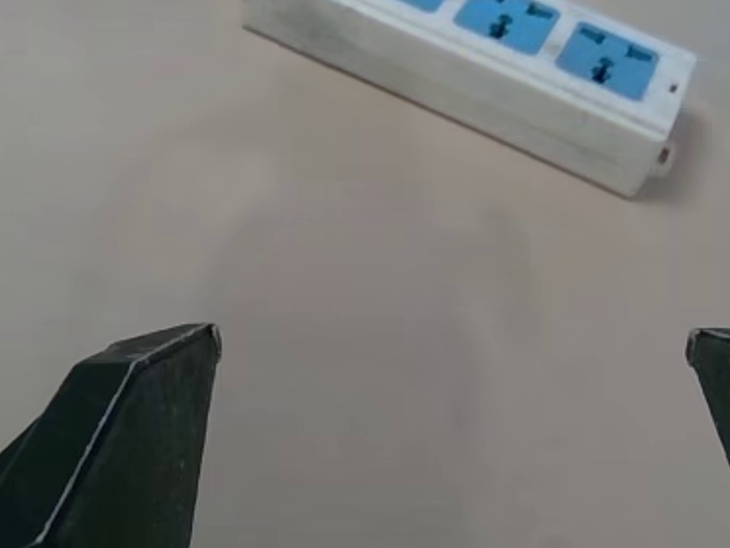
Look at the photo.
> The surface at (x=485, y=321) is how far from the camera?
Close to 260 mm.
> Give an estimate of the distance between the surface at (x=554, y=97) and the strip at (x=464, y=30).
Around 43 mm, point to point.
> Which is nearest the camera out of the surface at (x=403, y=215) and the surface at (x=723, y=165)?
The surface at (x=403, y=215) sits closer.
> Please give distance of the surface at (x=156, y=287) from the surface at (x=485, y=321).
Estimated: 108 mm.
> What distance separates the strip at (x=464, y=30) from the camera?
I'd estimate 291 mm.
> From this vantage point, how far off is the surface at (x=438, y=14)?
Depth: 294 mm.
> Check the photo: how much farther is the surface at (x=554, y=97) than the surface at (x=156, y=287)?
It's 39 mm deeper.
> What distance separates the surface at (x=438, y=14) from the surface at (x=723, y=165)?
About 140 mm.
